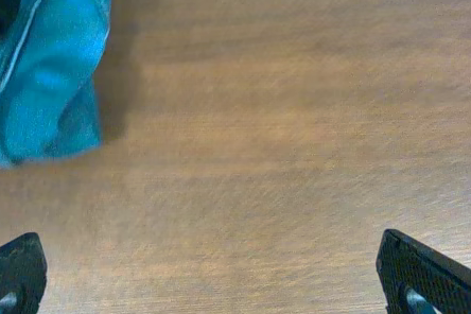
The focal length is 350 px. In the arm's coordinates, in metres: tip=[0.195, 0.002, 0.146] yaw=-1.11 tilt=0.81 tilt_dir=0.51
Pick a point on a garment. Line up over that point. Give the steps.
Garment: pixel (2, 110)
Spot straight below the gripper: (224, 254)
Gap right in the image ≈ -0.145 m
Gap up in the image ≈ 0.086 m
Image right, in the arm's axes = (cos(yaw), sin(yaw)) = (cos(-1.11), sin(-1.11)) = (0.445, -0.896)
Image up, in the arm's axes = (-sin(yaw), cos(yaw)) = (0.896, 0.445)
Move = gap right × image right + gap up × image up = -0.145 × (0.445, -0.896) + 0.086 × (0.896, 0.445) = (0.013, 0.168) m
Goal = tip + move = (0.195, 0.002) + (0.013, 0.168) = (0.208, 0.170) m
Distance to move = √(0.013² + 0.168²) = 0.169 m
Lined up to begin with (within 0.02 m)? 0.169 ≥ 0.02, so no
